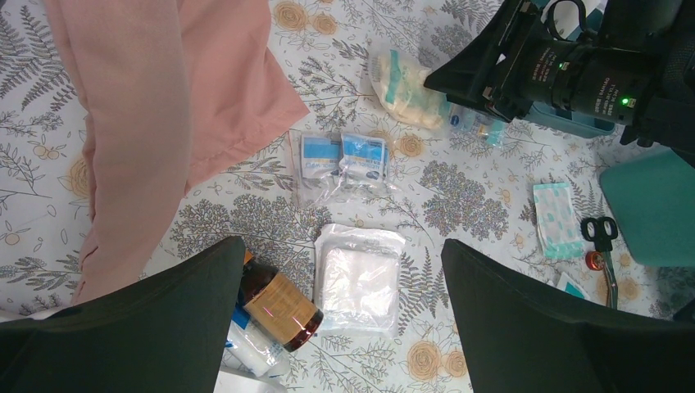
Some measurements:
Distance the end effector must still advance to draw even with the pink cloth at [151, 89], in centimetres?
It's 3.9 centimetres.

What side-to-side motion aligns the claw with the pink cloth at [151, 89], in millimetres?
Around 75 millimetres to the left.

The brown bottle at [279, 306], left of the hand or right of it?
The answer is left.

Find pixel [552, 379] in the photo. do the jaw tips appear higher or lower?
In the photo, the jaw tips appear higher than pixel [552, 379].

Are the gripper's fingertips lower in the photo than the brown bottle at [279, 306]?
No.

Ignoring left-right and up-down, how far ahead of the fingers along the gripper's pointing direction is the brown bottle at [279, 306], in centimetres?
About 3.9 centimetres along the axis.

